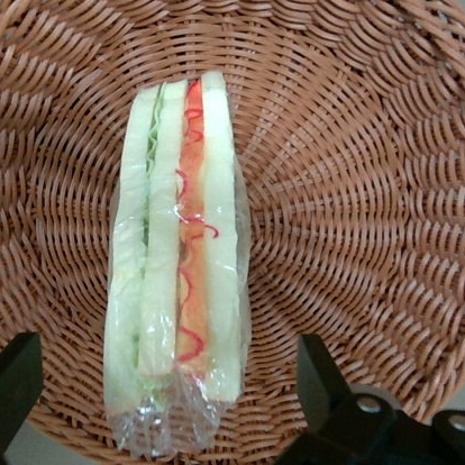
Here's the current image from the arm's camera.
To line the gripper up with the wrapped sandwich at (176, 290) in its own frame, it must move 2 centimeters up.
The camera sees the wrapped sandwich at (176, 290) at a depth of 16 centimeters.
